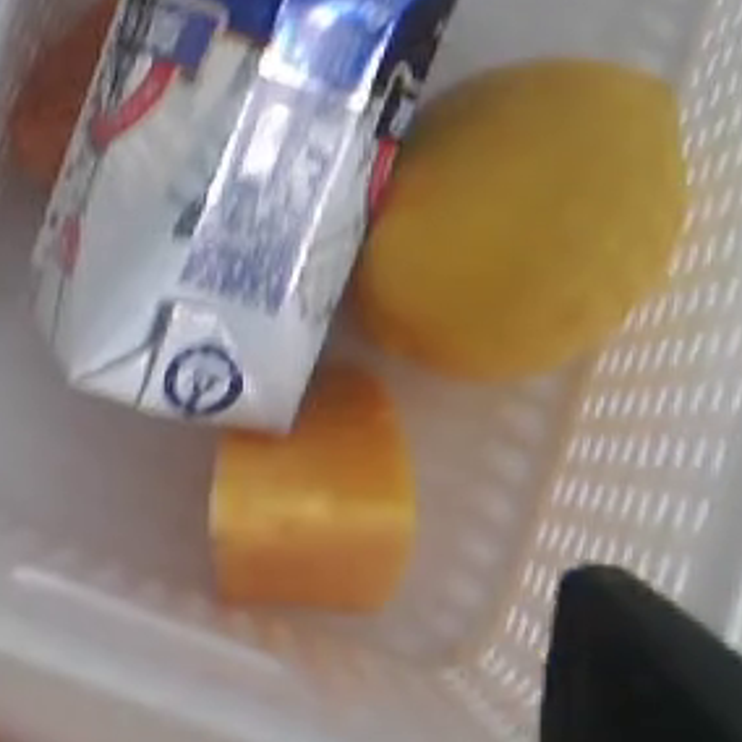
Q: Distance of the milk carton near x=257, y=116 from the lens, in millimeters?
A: Approximately 207 mm
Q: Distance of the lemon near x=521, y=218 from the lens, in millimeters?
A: Approximately 223 mm
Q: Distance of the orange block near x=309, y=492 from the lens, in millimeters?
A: Approximately 213 mm
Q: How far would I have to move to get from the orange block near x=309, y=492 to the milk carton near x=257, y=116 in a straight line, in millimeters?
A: Approximately 62 mm
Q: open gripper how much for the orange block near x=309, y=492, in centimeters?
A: Approximately 3.3 cm
